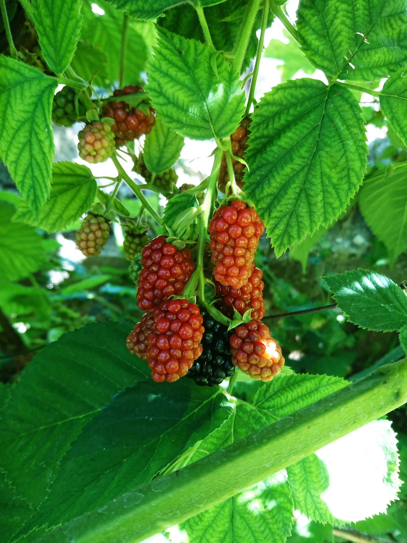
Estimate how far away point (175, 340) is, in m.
0.15
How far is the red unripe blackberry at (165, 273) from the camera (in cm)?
16.1
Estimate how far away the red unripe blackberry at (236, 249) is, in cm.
15.2
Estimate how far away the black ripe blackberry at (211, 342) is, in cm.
17.0
